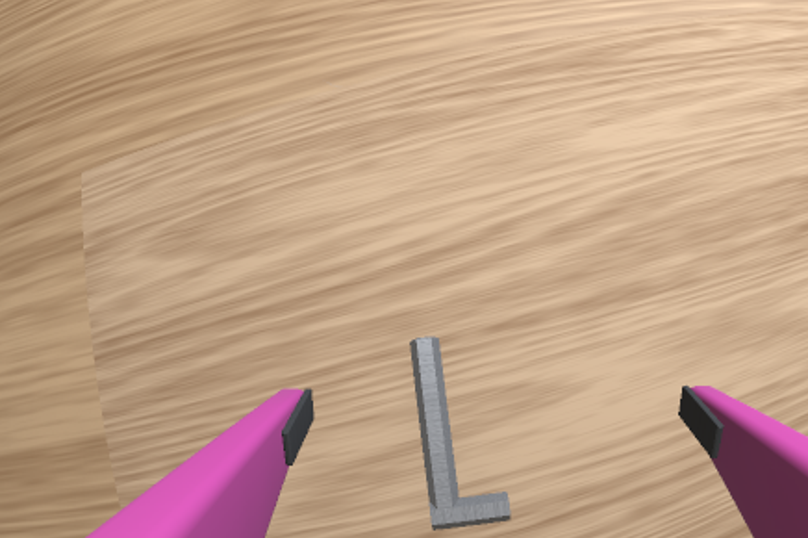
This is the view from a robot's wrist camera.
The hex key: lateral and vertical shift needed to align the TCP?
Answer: Left 13 millimeters, then down 36 millimeters.
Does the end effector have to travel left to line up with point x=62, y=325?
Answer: Yes.
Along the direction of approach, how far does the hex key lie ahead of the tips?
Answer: 44 millimeters.
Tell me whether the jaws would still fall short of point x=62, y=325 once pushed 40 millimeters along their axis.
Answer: Yes.
